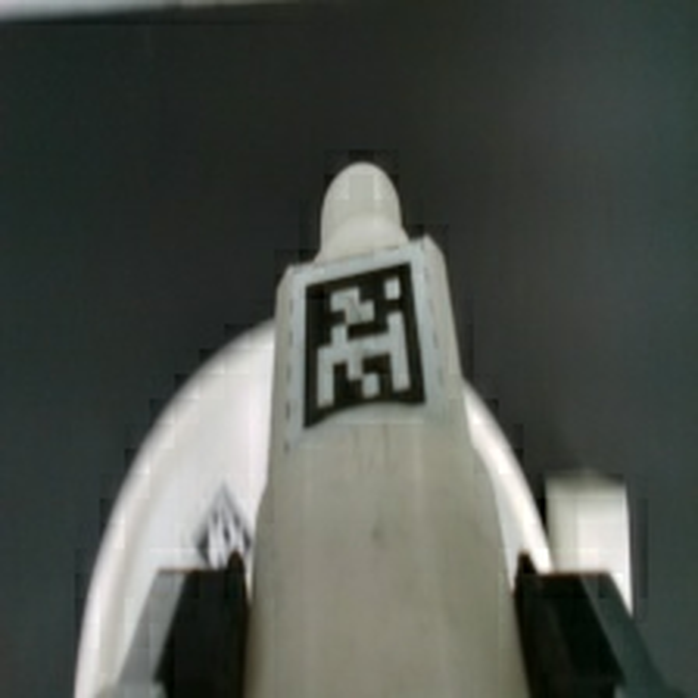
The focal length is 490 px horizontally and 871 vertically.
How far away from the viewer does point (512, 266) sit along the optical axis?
220 mm

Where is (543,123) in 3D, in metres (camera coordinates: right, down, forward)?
(0.085, -0.056, 0.222)

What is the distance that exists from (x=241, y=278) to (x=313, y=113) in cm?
5.2

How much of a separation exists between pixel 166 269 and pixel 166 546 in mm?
67

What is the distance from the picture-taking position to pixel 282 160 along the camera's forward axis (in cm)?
21.6

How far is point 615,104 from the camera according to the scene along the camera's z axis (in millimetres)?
223

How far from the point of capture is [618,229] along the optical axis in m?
0.22

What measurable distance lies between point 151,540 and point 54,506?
43 mm

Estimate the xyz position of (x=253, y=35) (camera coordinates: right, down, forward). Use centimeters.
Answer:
(-4.4, -7.6, 21.7)

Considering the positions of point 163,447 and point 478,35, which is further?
point 478,35

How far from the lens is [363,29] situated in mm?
219

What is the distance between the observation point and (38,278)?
21.1 centimetres

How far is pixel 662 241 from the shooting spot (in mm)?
224

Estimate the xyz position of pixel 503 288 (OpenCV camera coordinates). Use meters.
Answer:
(0.067, -0.014, 0.220)

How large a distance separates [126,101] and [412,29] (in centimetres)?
12.6

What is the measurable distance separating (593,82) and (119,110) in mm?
210

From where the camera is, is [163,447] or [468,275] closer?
[163,447]

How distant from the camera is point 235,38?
216mm

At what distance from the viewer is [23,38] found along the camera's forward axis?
0.21 m

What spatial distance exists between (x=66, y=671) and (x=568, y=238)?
0.24m
